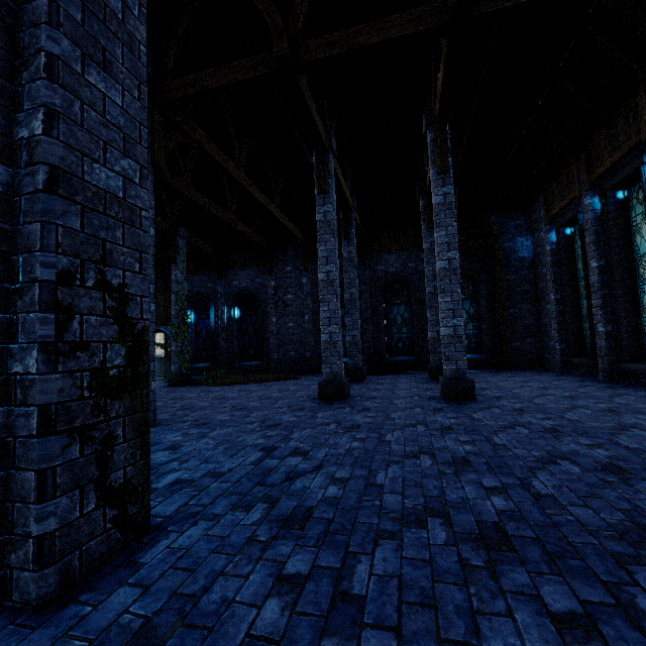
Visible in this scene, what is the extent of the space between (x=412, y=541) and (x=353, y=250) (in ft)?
36.5

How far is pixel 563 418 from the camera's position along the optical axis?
554 cm

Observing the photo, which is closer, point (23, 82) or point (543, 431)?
point (23, 82)

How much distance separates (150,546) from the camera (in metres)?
2.41

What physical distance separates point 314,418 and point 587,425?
4.53 m

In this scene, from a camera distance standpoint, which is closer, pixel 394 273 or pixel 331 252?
pixel 331 252

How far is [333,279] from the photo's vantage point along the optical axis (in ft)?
28.1

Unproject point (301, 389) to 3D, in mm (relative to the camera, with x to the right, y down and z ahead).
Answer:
(-732, 2231, 10898)

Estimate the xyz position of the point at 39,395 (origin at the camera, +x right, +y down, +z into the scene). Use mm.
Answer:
(-1678, 428, 1914)

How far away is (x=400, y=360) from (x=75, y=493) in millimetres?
14066

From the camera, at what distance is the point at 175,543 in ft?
7.99

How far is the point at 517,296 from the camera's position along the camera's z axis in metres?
14.4

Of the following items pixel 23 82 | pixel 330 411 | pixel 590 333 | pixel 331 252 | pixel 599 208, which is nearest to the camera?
pixel 23 82

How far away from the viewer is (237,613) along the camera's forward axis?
177 centimetres

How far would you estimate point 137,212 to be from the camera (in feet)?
8.76

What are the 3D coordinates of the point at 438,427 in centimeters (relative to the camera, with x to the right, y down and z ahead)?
(191, 172, 533)

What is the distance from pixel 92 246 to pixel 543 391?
977 cm

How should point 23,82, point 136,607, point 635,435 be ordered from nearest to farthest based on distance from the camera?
1. point 136,607
2. point 23,82
3. point 635,435

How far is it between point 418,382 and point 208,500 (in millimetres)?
9344

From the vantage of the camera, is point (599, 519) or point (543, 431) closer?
point (599, 519)

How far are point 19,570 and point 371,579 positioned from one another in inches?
81.2

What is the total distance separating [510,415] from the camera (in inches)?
233

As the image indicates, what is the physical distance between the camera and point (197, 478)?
3.73 m
